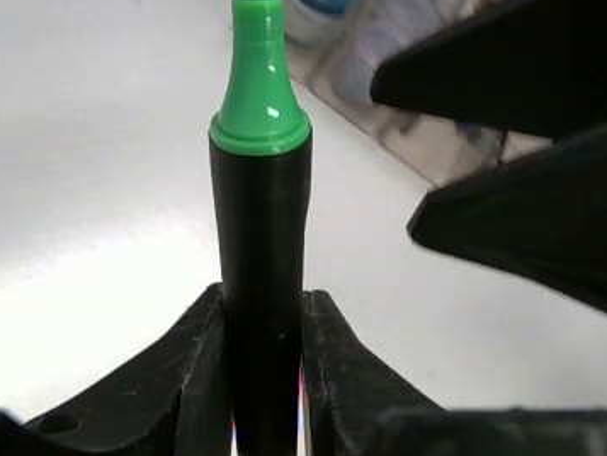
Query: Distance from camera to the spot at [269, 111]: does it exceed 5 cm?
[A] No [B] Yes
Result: [B]
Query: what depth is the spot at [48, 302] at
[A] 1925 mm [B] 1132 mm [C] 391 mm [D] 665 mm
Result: [C]
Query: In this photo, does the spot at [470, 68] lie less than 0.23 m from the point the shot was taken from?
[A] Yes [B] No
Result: [A]
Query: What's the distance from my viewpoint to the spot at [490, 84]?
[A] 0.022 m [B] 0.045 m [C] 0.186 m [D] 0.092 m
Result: [C]
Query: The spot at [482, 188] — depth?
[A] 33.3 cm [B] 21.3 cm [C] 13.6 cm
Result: [C]
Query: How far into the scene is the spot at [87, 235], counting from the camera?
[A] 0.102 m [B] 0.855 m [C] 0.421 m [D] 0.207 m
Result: [C]
